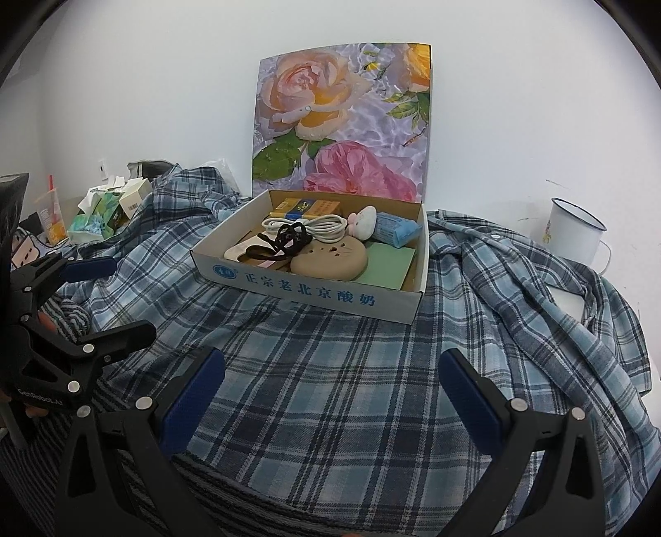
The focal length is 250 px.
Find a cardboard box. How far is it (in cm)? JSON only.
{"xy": [368, 300], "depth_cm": 20.3}
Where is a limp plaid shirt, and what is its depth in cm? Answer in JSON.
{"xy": [329, 429], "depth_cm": 14.0}
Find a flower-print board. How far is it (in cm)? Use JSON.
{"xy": [343, 114], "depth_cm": 32.2}
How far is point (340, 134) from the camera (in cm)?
33.5
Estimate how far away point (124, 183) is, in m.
0.422
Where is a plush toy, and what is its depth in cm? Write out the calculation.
Location: (361, 226)
Edge pixels: (360, 240), (362, 209)
Size in the image = sqrt((362 - 360)^2 + (240 - 209)^2) = 31 px
True size ≈ 3.5 cm
Distance from the camera = focal length * true size / size in the image = 250 * 3.5 / 31 = 28.2 cm
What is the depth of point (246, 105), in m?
0.393
